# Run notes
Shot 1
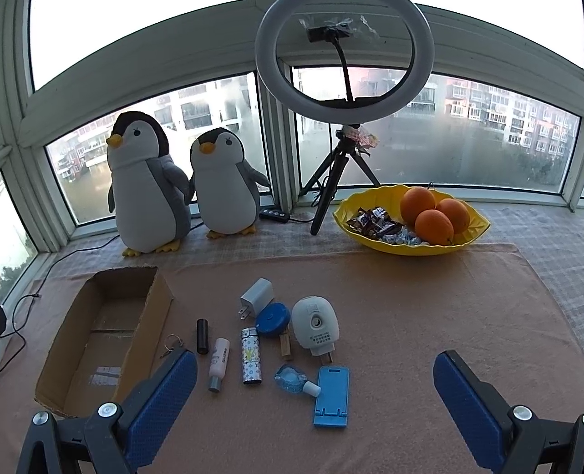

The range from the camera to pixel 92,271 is 0.54 m.
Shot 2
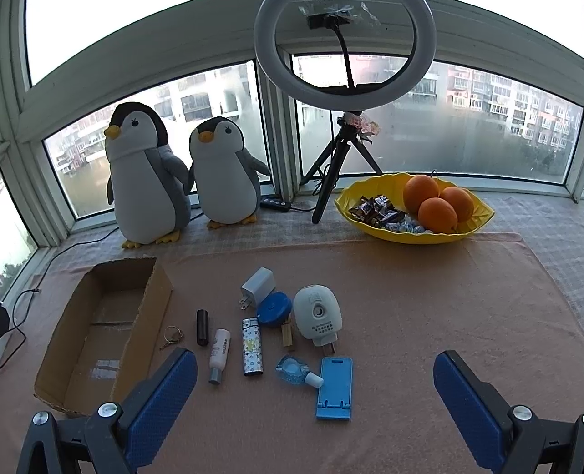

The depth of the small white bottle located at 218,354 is 0.31 m.
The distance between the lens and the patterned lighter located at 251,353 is 0.32 m.
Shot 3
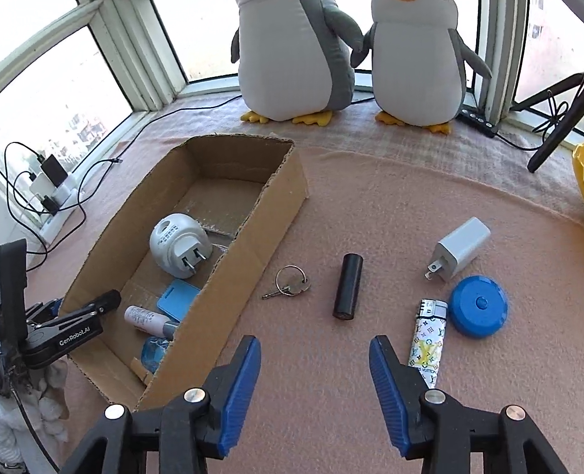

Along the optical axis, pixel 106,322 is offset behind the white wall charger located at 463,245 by 0.07 m.
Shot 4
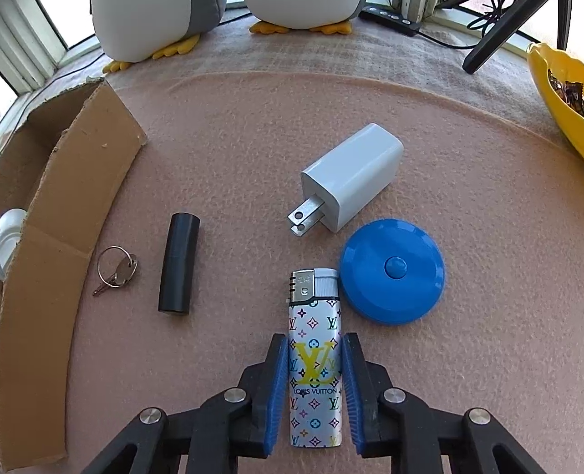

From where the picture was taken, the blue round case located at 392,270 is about 0.12 m away.
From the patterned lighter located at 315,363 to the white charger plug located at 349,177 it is 0.08 m.
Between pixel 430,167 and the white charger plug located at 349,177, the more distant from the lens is pixel 430,167.
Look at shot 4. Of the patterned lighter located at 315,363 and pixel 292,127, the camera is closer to the patterned lighter located at 315,363.
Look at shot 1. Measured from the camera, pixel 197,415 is 0.27 m away.
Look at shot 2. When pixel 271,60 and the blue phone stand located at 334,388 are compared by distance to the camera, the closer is the blue phone stand located at 334,388.
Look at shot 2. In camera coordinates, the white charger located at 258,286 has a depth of 0.37 m.
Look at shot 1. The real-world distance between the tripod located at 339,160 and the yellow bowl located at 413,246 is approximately 0.21 m.
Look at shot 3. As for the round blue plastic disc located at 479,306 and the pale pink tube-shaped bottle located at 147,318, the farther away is the pale pink tube-shaped bottle.
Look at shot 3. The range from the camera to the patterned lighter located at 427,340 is 0.17 m.
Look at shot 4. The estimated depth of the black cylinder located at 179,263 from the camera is 0.13 m.
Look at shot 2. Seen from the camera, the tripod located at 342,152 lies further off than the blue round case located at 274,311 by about 0.13 m.
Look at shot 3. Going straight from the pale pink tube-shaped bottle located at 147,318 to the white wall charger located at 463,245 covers 0.27 m.
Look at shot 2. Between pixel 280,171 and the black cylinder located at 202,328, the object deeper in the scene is pixel 280,171.
